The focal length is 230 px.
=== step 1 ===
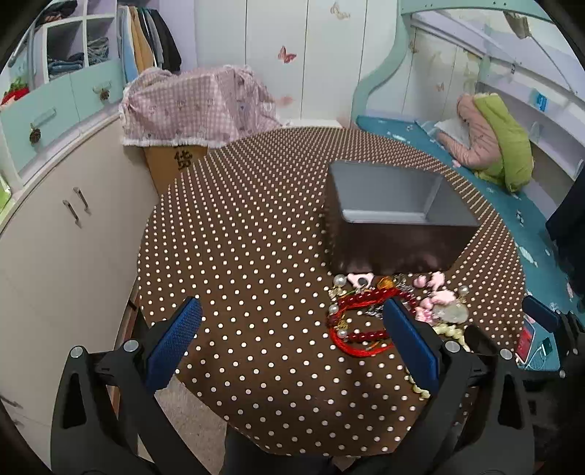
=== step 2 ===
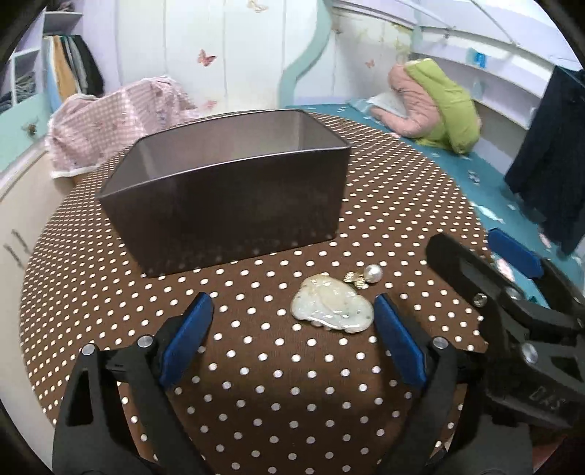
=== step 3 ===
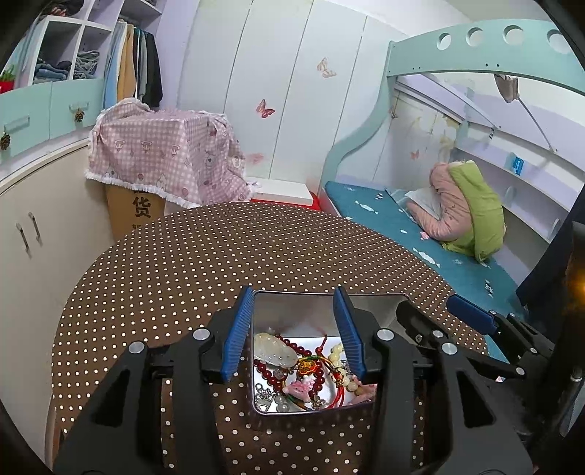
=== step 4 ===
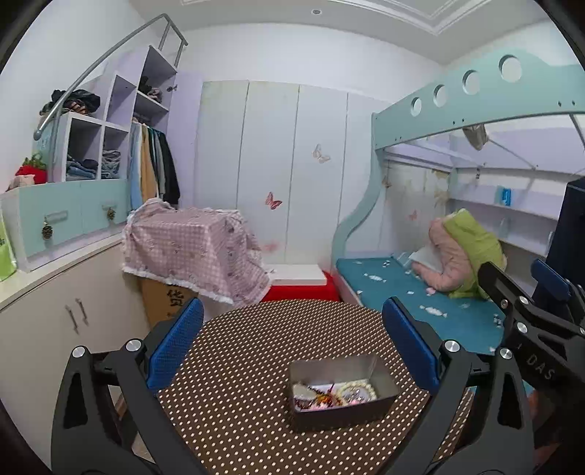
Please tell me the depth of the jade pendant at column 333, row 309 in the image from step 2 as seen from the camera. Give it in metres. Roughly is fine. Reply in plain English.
The jade pendant at column 333, row 309 in the image from step 2 appears at a camera distance of 0.11 metres.
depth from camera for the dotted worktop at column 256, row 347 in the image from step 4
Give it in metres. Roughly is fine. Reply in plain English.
The distance from the camera to the dotted worktop at column 256, row 347 in the image from step 4 is 0.40 metres.
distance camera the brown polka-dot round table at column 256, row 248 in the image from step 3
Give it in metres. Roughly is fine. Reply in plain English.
The brown polka-dot round table at column 256, row 248 in the image from step 3 sits 0.32 metres from the camera.
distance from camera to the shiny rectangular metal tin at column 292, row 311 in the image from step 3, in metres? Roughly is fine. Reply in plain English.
Along the camera's viewing axis, the shiny rectangular metal tin at column 292, row 311 in the image from step 3 is 0.18 metres out.
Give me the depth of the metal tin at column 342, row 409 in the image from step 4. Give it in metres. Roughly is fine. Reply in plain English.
The distance between the lens and the metal tin at column 342, row 409 in the image from step 4 is 0.20 metres.
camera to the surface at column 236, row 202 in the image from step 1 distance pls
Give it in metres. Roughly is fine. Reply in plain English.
The surface at column 236, row 202 in the image from step 1 lies at roughly 0.28 metres from the camera.
